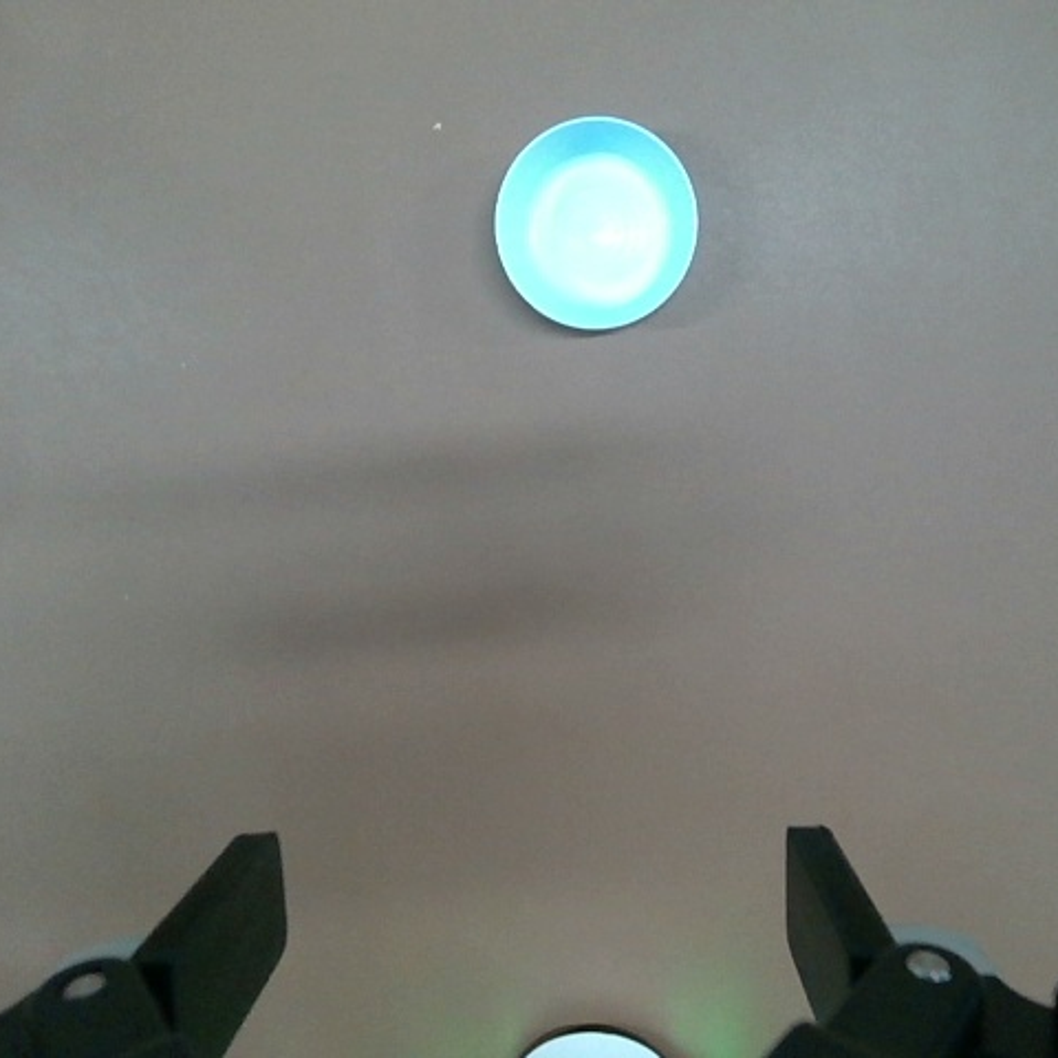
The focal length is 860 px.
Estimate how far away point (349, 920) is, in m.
0.67
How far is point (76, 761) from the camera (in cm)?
65.2
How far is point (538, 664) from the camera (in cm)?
61.4
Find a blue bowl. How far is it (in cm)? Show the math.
Pixel: (598, 221)
Endpoints: (596, 117), (596, 329)
Size in the image = 329 - 117 = 212 px
Physical size ≈ 12.4 cm
Depth = focal length · physical size / size in the image = 860 · 12.4 / 212 = 50.3 cm
